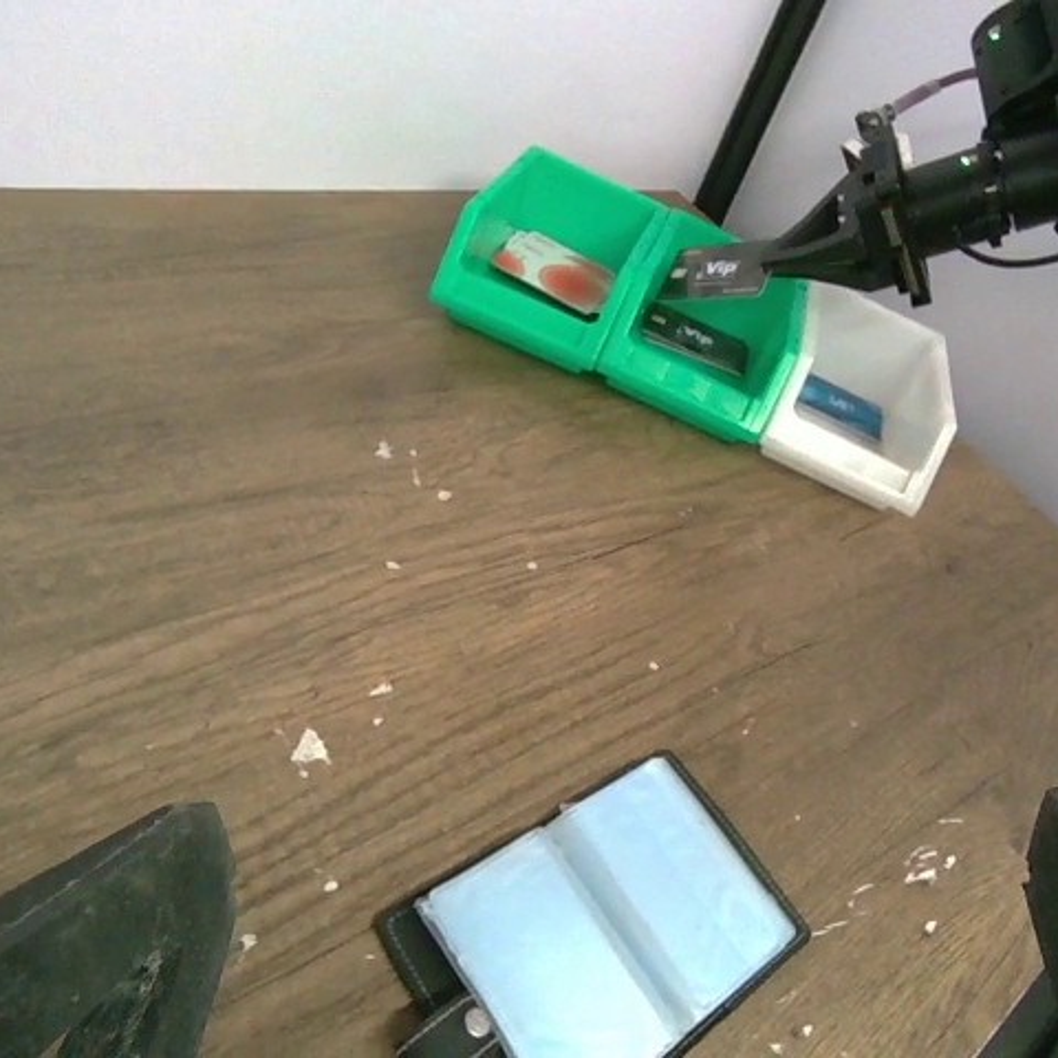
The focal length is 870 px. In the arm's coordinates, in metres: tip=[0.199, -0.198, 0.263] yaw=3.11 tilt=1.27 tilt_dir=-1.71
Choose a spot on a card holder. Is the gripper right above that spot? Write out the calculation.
Card holder: at (605, 935)
Spot straight below the gripper: below the image
Gap right in the image ≈ 0.076 m
Gap up in the image ≈ 0.093 m
Image right, in the arm's axes = (cos(yaw), sin(yaw)) = (cos(3.11), sin(3.11)) = (-1.000, 0.032)
Image up, in the arm's axes = (-sin(yaw), cos(yaw)) = (-0.032, -1.000)
Move = gap right * image right + gap up * image up = 0.076 * (-1.000, 0.032) + 0.093 * (-0.032, -1.000) = (-0.079, -0.091) m
New position = tip + move = (0.199, -0.198) + (-0.079, -0.091) = (0.120, -0.289) m
Length of the move = sqrt((-0.079)^2 + (-0.091)^2) = 0.121 m
Lined up (within 0.02 m)? 0.121 >= 0.02, so no
